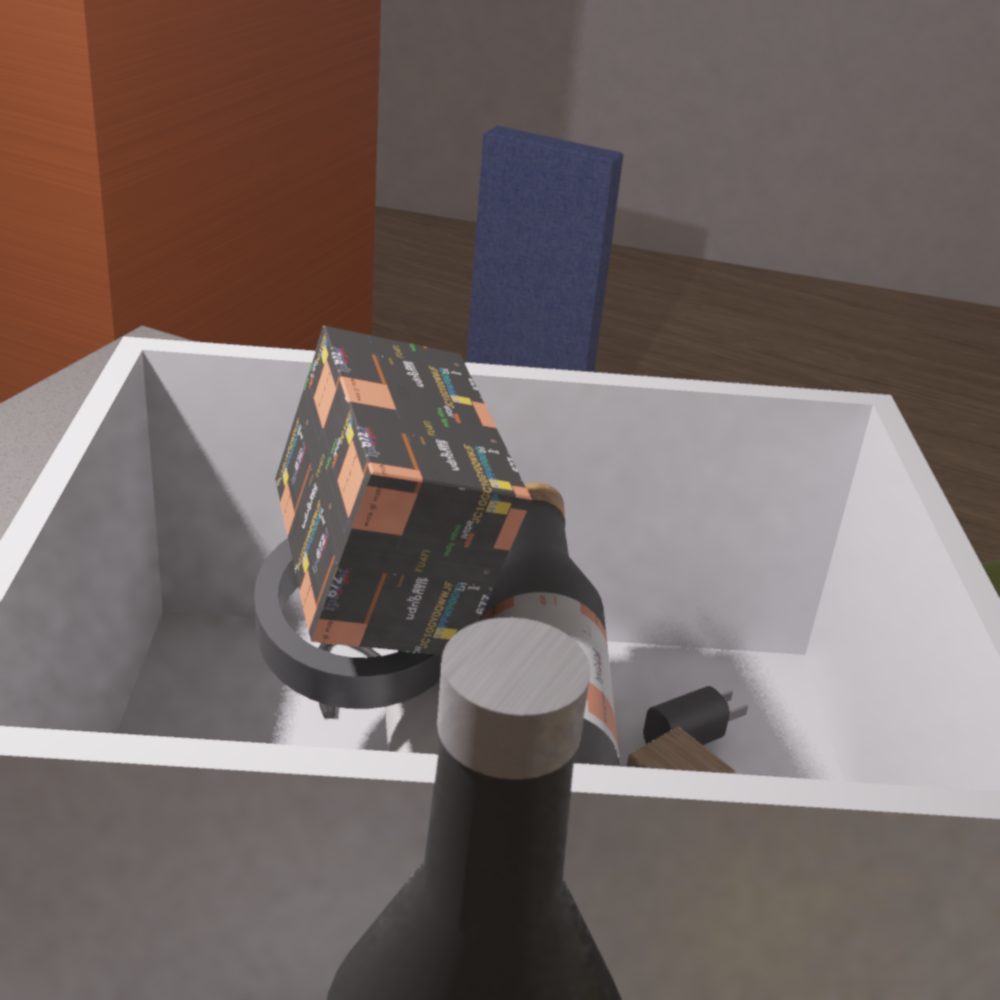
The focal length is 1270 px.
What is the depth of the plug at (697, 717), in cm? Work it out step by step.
True size ~ 4.6 cm
Edge pixels: (644, 738), (728, 706)
Size in the image = sqrt((728 - 644)**2 + (738 - 706)**2) = 90 px
Distance from the camera = focal length * true size / size in the image = 1270 * 4.6 / 90 = 64.9 cm
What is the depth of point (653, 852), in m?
0.422
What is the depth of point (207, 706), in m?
0.668
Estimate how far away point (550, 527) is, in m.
0.618
